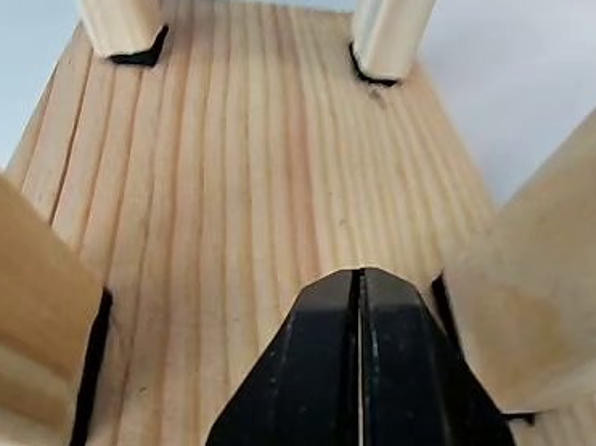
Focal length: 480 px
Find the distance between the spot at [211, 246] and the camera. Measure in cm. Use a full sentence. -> The spot at [211, 246] is at a depth of 13.7 centimeters.
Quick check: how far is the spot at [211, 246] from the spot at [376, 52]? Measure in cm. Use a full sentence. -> The spot at [211, 246] and the spot at [376, 52] sit about 12.6 centimeters from each other.
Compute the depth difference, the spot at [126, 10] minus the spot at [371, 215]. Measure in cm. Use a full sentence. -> The difference in camera distance, the spot at [126, 10] minus the spot at [371, 215], is 4.3 centimeters.
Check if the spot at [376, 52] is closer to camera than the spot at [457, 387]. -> no
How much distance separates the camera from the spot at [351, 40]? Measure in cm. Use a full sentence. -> In this image, the depth of the spot at [351, 40] is roughly 23.7 centimeters.
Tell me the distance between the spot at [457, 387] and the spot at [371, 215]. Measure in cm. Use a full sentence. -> The direct distance between the spot at [457, 387] and the spot at [371, 215] works out to 9.5 centimeters.
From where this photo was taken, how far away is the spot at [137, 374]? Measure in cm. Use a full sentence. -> From the lens, the spot at [137, 374] is about 11.0 centimeters away.
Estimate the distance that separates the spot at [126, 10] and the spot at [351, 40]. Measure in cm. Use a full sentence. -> The vector from the spot at [126, 10] to the spot at [351, 40] has a length of 9.9 centimeters.
